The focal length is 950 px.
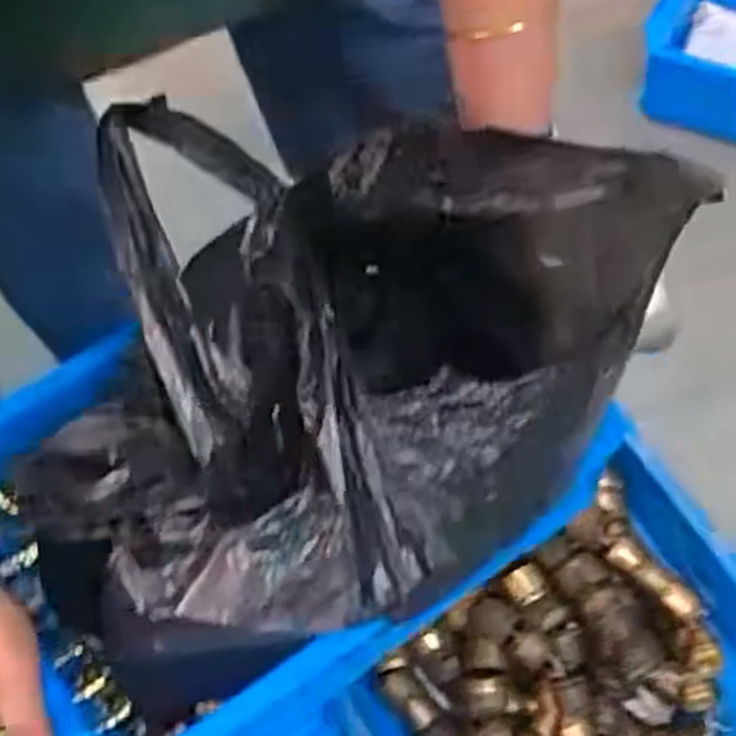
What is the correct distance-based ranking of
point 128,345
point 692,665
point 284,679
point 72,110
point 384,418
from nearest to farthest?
point 384,418 → point 284,679 → point 128,345 → point 72,110 → point 692,665

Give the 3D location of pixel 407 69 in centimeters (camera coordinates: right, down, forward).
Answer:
(2.9, -20.5, 66.4)

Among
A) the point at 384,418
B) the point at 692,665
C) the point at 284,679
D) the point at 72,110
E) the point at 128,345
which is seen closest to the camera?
the point at 384,418

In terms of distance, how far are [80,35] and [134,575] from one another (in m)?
0.369

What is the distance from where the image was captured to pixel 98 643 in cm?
55.3

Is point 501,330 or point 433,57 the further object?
point 433,57

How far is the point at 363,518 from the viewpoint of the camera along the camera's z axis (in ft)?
1.349

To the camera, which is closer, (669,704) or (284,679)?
(284,679)

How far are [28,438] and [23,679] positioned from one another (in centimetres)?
15.6

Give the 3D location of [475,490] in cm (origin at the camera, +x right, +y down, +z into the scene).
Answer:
(4.5, 5.1, 38.9)

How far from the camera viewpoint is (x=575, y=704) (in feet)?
2.450

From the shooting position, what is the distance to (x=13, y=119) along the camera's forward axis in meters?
0.643

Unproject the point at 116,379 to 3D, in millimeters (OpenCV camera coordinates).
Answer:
(-145, 8, 580)

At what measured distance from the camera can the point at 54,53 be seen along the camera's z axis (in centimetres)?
63.6

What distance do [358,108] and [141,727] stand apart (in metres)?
0.423

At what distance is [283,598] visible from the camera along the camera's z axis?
422 mm

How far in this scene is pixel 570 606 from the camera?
79.5 centimetres

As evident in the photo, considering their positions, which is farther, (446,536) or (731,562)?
(731,562)

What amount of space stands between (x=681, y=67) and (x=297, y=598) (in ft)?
3.082

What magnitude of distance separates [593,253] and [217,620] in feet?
0.834

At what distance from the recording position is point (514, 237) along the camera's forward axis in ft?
1.661

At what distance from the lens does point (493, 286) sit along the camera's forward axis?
515 millimetres

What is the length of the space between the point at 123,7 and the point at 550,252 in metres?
0.332
